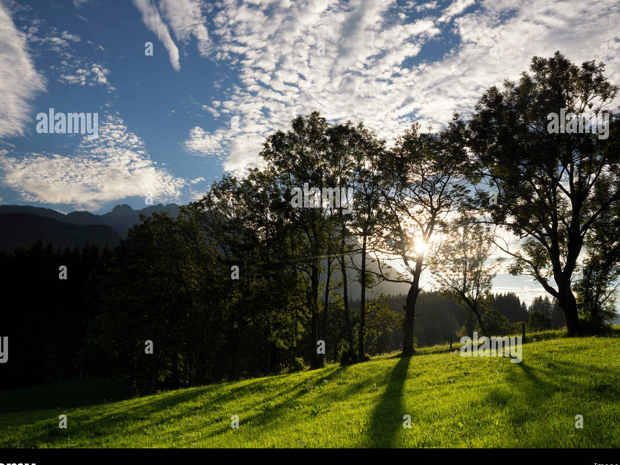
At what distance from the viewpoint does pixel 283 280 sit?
116 feet

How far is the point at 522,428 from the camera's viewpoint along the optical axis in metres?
7.21

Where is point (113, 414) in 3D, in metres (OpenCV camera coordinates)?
(-10.19, 9.44, 18.12)

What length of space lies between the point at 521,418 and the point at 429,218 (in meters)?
28.4

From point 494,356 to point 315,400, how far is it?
39.8 feet

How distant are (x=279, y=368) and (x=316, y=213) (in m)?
22.4

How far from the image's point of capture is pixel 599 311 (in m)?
40.8

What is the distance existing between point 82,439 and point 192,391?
11968mm

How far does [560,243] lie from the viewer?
32.9 metres

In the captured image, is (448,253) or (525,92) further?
(448,253)

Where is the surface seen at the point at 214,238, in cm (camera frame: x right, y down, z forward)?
(-1364, 85, 4864)

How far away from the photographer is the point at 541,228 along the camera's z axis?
29838mm

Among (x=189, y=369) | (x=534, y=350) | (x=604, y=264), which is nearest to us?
(x=534, y=350)

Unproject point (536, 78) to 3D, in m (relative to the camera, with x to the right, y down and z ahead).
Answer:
(19.32, -13.18, 27.78)

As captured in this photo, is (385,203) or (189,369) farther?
(189,369)

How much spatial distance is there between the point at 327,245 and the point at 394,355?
14.2 meters

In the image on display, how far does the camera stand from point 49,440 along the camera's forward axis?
1327 centimetres

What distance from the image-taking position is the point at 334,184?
34765 millimetres

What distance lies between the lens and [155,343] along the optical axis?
39089 millimetres

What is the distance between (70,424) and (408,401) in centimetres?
1548

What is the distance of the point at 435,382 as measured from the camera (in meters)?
14.8
